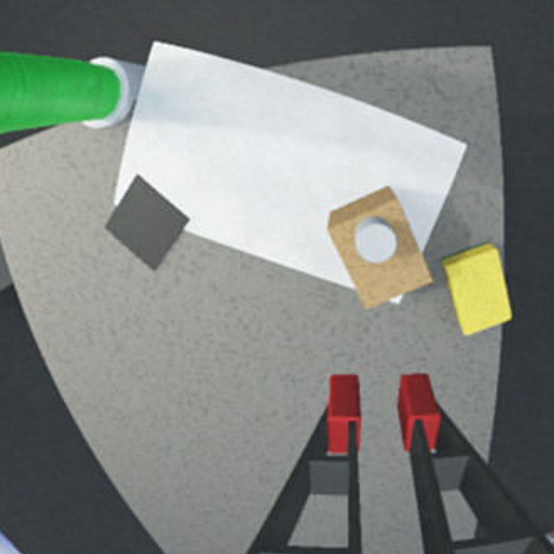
camera to the sponge @ column 477, row 287 distance pls -> 44.2 cm
Depth-wise, the box @ column 384, row 274 or the tile @ column 146, row 222: which comes first? -> The box
Distance of the spot at pixel column 272, row 54 from the lens? -> 124.3 cm
the spot at pixel column 181, row 397 vs the cylinder @ column 375, row 238, which is further away -> The spot at pixel column 181, row 397
what is distance of the spot at pixel column 531, row 49 to the camera -> 106.3 cm
Give me the range from the camera to the spot at pixel column 38, row 419. -> 220.8 cm
Answer this for the image: the spot at pixel column 529, row 141 closer to the camera than the spot at pixel column 63, row 374? Write 1 for yes and 0 for no. -> 0
how far between the sponge @ column 477, row 287 and the cylinder @ column 375, row 238 -> 18.3 cm
